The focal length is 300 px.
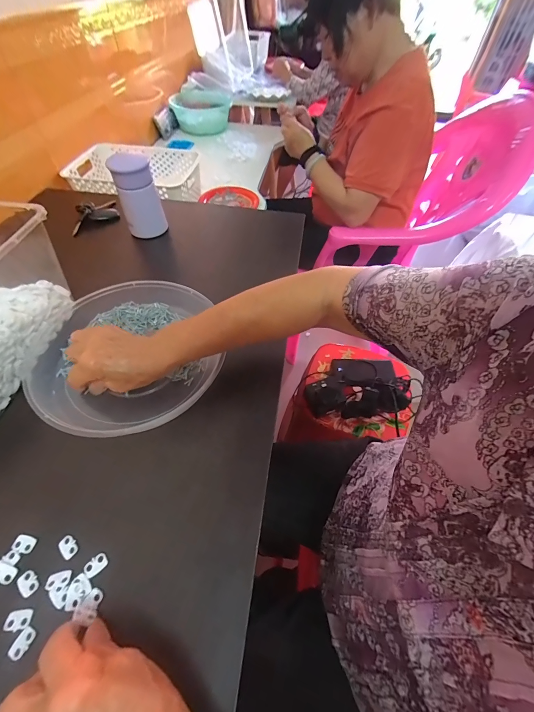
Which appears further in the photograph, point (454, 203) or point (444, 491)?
point (454, 203)

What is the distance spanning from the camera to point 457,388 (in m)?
0.210

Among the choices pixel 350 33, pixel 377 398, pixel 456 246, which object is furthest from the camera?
pixel 456 246

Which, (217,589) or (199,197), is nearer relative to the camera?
(217,589)

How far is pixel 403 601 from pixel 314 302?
0.903 ft

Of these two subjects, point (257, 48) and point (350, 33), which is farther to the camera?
point (257, 48)

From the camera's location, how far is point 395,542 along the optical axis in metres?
0.258

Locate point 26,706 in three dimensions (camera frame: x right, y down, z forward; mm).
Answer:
(-145, 212, 179)

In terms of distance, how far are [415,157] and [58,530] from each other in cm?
131.1

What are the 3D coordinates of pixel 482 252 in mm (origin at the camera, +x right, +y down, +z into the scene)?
(587, -281, 812)

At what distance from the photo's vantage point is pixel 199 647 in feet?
0.771

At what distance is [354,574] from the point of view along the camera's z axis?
1.043 feet

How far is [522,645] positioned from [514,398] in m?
0.143

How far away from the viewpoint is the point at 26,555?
0.269 m

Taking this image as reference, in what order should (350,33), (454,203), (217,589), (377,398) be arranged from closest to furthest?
(217,589)
(377,398)
(350,33)
(454,203)

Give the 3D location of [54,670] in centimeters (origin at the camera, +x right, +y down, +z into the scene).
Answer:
(-13.3, 19.8, 18.7)

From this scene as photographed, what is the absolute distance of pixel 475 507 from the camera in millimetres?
205

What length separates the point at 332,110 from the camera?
151.9 centimetres

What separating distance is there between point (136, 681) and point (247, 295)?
316mm

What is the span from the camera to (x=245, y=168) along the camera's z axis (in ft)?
3.558

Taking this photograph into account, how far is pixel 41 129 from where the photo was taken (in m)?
1.143

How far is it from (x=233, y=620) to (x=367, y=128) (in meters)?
1.001

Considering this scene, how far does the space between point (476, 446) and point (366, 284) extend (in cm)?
16.0
